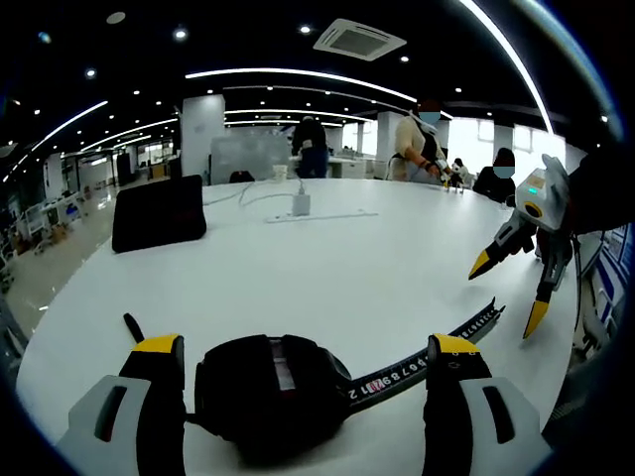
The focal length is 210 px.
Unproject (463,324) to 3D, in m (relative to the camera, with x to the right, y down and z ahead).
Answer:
(0.180, 0.099, 0.189)

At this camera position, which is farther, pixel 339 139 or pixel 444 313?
pixel 339 139

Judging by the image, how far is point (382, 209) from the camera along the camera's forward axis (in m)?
0.63

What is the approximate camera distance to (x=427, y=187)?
3.861ft

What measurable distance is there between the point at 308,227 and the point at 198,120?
5109 mm

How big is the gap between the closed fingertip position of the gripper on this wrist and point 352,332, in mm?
102

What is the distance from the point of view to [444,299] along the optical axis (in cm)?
24.1

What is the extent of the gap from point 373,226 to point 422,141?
1.20 m

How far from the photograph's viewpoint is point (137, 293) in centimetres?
22.0

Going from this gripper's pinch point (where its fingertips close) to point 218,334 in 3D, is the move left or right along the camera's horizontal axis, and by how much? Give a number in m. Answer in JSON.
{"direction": "left", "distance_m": 0.101}

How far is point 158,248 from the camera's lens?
344mm

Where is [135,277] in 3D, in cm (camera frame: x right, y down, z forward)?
(-29.2, 5.8, 25.2)

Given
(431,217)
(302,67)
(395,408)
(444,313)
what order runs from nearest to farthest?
(395,408), (444,313), (431,217), (302,67)

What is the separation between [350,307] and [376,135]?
20.222 ft

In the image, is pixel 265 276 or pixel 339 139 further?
pixel 339 139

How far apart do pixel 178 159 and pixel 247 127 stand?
2057 millimetres

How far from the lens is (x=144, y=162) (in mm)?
4016

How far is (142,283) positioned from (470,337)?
449 mm

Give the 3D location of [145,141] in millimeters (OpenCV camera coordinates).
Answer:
(-4615, -2784, 3905)

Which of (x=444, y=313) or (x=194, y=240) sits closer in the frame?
(x=444, y=313)

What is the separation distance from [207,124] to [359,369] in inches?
211.56

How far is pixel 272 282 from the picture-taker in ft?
0.92

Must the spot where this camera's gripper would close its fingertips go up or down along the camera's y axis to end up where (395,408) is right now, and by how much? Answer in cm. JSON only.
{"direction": "down", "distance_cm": 7.6}

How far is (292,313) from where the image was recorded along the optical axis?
22.8cm

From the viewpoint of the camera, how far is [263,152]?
1.13 m

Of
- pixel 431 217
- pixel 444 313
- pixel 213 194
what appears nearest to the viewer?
pixel 444 313

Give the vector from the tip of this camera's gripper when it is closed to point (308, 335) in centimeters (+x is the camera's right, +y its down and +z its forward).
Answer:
(-0.8, 3.7, 8.4)
